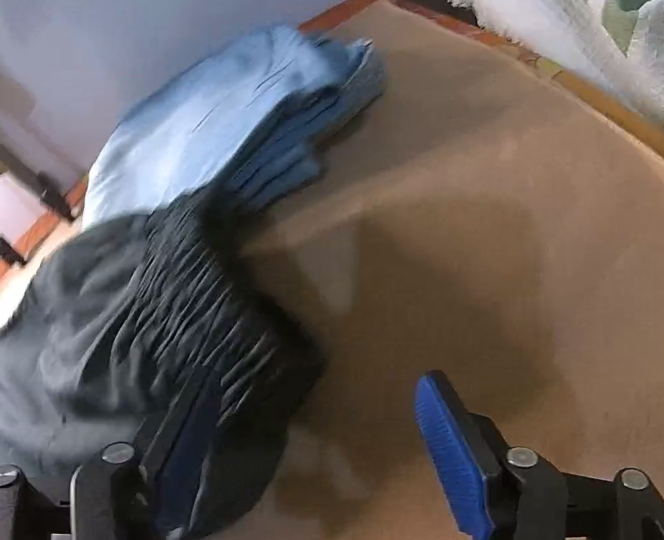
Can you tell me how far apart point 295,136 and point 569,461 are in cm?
20.8

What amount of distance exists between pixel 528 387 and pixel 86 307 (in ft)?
0.813

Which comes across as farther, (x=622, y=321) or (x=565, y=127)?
(x=565, y=127)

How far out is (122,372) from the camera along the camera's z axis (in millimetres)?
194

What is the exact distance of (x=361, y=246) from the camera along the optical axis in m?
0.219

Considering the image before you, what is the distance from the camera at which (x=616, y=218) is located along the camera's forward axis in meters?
0.165

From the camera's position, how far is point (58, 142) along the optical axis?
42.4 centimetres

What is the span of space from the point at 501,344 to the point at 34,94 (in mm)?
538

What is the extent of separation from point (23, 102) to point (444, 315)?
0.520 m

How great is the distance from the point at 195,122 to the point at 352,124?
0.132 m

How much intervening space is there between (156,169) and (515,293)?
10.58 inches

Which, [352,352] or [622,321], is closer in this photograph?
[622,321]

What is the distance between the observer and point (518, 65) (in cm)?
25.1

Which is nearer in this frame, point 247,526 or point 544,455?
point 544,455

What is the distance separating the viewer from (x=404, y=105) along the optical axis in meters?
0.272

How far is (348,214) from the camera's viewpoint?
23.6 centimetres

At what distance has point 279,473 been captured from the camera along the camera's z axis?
16.8 centimetres

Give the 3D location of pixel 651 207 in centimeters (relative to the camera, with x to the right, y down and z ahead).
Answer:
(16.2, -3.0, 15.8)

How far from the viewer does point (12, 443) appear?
0.772 ft

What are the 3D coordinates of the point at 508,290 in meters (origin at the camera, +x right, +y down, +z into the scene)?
(0.080, 0.010, 0.173)

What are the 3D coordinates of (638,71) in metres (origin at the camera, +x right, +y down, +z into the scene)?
(0.201, -0.125, 0.185)

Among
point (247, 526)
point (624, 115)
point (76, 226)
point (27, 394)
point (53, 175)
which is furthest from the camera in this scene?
point (53, 175)

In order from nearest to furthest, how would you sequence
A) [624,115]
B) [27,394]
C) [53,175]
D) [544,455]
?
[544,455]
[624,115]
[27,394]
[53,175]
